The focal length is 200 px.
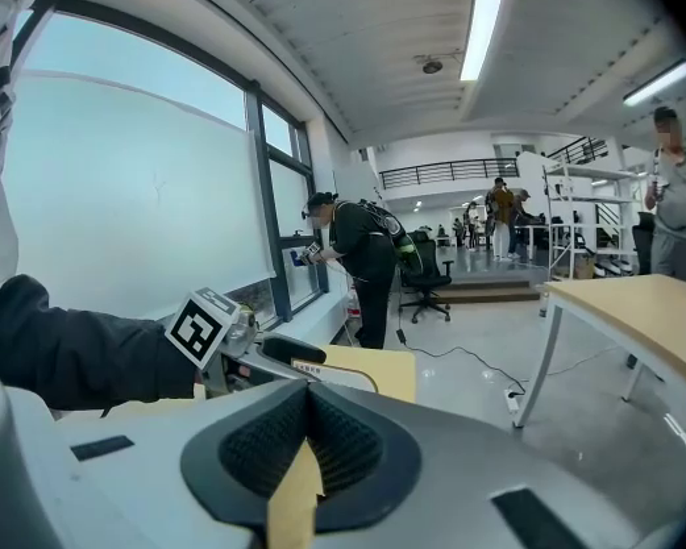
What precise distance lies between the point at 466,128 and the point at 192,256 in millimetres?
3914

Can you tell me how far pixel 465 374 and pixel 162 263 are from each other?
78.24 inches

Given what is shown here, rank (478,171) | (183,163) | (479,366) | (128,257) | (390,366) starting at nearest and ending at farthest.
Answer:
(390,366) < (128,257) < (183,163) < (479,366) < (478,171)

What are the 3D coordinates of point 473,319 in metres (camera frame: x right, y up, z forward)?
(1.481, -0.479, 2.061)

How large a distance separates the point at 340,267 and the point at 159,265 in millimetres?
1797

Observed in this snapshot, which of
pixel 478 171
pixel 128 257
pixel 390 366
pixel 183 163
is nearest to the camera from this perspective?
pixel 390 366

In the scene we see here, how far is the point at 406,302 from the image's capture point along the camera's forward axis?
263.2 centimetres

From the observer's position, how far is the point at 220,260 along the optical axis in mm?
1073

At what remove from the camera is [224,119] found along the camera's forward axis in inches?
43.91

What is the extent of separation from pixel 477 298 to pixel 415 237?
116.8cm

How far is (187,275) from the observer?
0.854 meters

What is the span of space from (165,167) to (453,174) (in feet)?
19.686

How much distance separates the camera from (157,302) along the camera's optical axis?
2.235 feet

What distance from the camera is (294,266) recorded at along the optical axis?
1.949 m

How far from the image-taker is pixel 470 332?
1798mm

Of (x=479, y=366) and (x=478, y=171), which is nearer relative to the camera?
(x=479, y=366)

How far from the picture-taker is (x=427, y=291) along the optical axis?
233.0cm

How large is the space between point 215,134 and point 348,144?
256.9 centimetres

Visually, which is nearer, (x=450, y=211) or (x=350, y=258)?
(x=350, y=258)

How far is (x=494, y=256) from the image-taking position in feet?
13.076

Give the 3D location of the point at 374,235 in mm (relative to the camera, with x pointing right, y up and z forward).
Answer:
(236, 292, 1475)

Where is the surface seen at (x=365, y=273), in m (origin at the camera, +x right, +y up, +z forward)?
(0.168, 0.010, 1.493)

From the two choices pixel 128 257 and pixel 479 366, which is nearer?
pixel 128 257
